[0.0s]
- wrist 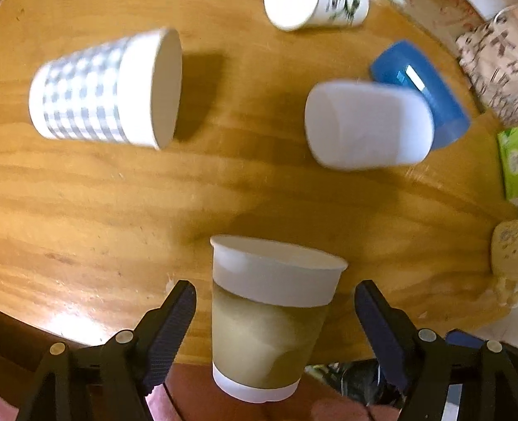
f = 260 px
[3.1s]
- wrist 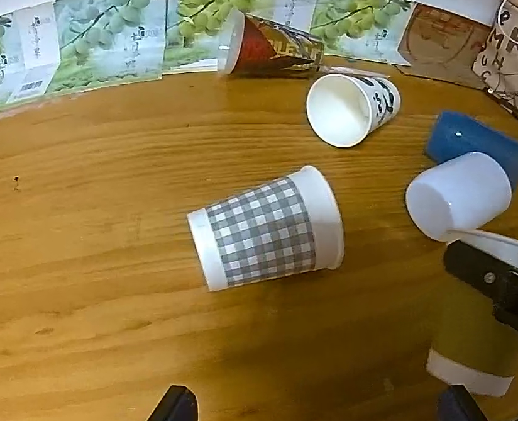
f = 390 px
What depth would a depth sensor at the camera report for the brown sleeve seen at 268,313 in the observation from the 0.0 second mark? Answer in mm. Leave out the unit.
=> 98
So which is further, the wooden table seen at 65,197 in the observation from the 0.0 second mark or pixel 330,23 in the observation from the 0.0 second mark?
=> pixel 330,23 in the observation from the 0.0 second mark
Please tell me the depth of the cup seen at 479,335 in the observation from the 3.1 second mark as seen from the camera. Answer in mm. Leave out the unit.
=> 159
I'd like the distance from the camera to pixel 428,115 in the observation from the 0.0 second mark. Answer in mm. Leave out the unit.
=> 151
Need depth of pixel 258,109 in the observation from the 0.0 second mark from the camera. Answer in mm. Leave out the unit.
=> 175
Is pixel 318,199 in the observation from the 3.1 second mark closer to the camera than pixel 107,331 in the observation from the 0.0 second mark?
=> no
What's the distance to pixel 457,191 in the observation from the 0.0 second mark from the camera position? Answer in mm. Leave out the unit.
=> 237
